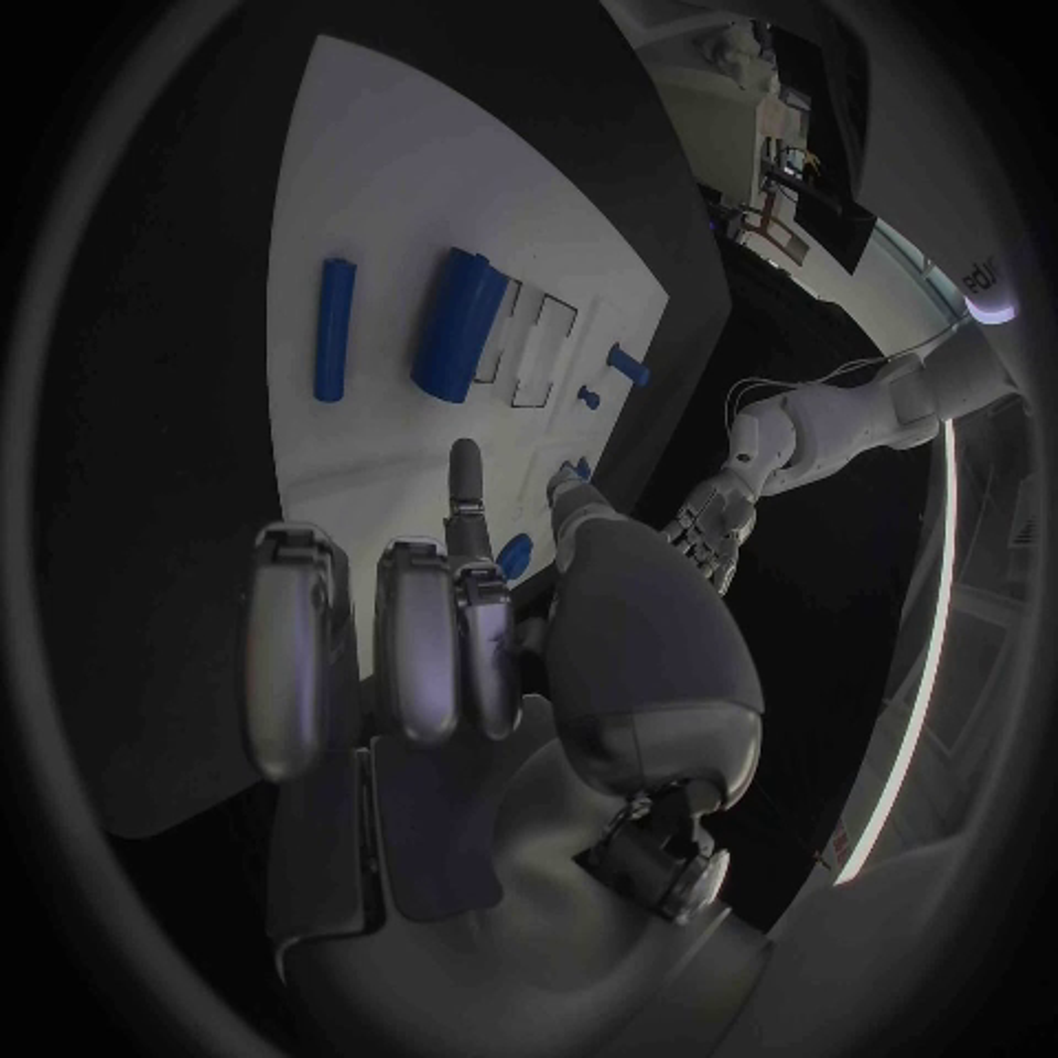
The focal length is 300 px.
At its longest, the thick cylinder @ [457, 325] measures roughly 6.0 cm.
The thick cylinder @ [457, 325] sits 12.8 cm from the camera.
